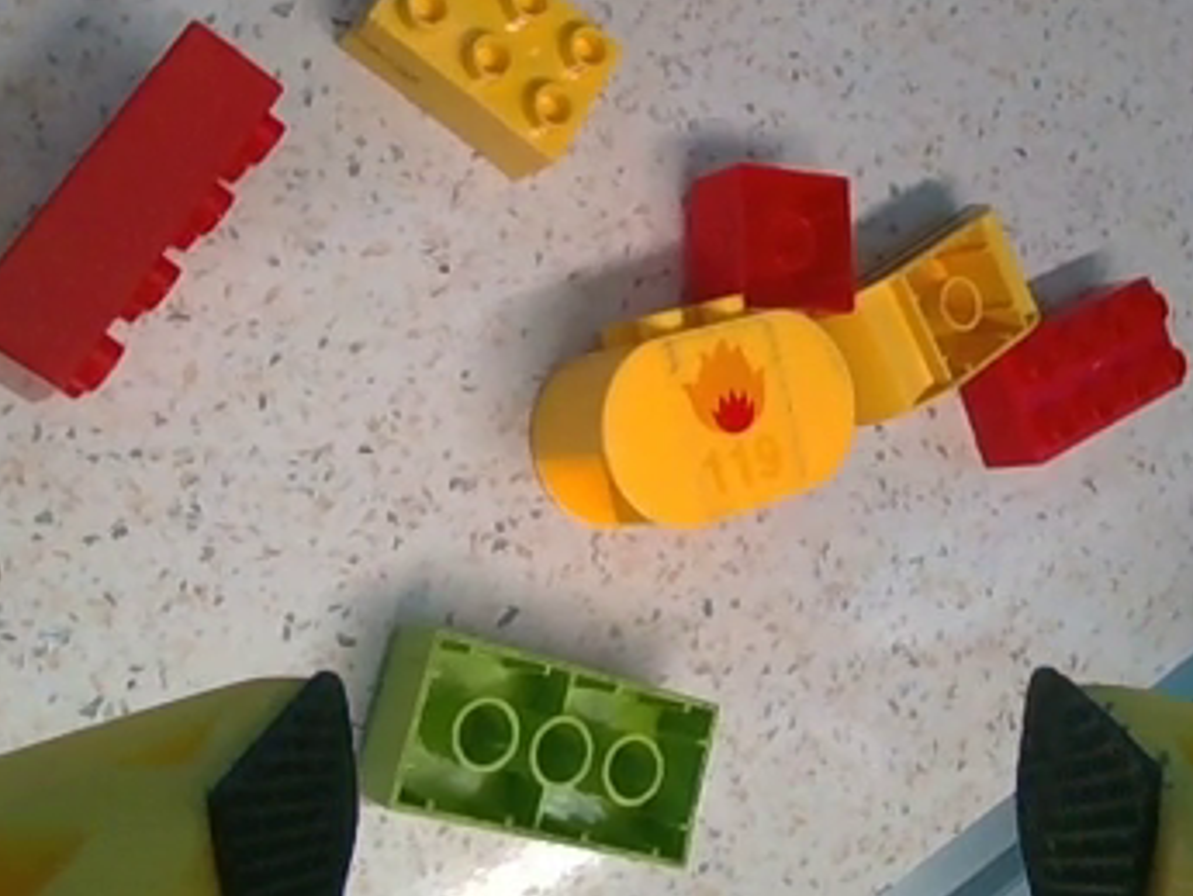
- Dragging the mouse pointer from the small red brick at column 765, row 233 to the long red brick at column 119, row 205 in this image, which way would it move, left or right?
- Left.
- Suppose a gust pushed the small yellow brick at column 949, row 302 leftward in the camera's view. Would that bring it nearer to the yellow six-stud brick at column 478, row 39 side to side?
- Yes.
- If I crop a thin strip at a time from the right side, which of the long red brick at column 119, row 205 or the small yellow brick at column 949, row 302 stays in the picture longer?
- The long red brick.
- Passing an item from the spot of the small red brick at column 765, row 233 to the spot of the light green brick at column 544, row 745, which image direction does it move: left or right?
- Left.
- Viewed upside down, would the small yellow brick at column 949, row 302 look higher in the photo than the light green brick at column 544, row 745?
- No.
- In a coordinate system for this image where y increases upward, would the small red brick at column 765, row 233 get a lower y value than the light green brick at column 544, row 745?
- No.
